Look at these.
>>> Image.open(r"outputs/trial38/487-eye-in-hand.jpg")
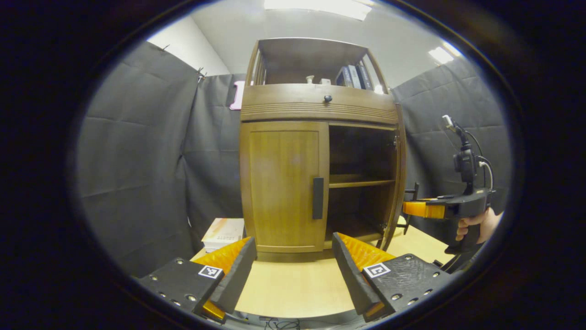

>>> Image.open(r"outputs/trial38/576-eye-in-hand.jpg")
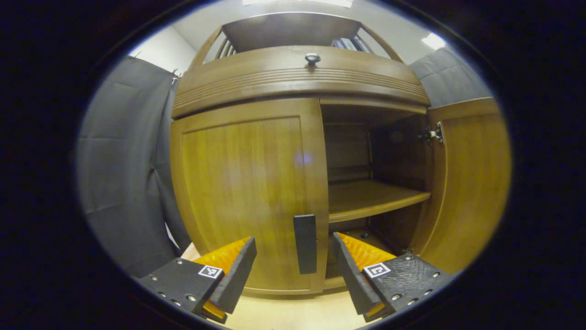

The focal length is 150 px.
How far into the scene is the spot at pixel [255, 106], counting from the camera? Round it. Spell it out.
twenty-one centimetres

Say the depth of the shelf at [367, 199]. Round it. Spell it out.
thirty-one centimetres

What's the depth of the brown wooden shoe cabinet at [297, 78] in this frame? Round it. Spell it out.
twenty-one centimetres

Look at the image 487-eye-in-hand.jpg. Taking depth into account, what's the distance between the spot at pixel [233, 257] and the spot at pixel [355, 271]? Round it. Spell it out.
nine centimetres

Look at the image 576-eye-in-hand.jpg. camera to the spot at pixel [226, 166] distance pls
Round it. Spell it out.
twenty-two centimetres

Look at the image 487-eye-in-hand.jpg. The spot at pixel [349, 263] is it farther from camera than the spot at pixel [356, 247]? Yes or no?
no

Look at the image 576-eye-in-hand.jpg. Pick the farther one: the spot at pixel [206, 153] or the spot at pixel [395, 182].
the spot at pixel [395, 182]

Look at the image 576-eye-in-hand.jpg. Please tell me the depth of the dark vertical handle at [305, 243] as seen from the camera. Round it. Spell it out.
twenty-one centimetres

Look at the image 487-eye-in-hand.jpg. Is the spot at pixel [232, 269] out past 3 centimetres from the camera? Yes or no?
yes

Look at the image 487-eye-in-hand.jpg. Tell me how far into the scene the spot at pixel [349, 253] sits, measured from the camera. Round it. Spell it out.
nine centimetres

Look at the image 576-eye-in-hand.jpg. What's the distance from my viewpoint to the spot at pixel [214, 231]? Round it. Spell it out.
twenty-three centimetres

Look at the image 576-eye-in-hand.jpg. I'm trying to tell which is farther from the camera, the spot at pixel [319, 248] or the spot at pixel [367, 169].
the spot at pixel [367, 169]

